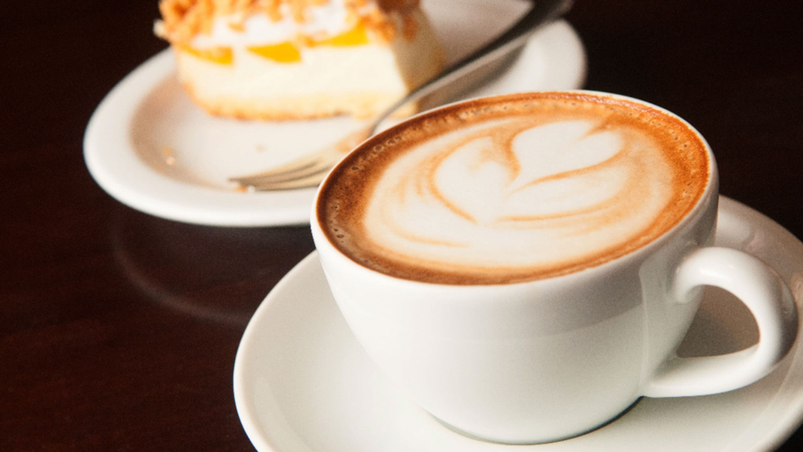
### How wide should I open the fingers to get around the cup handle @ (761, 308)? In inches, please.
1.3 inches

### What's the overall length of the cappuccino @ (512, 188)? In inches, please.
4.1 inches

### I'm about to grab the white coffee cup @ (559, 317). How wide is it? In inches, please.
4.2 inches

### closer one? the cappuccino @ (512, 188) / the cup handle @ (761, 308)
the cup handle

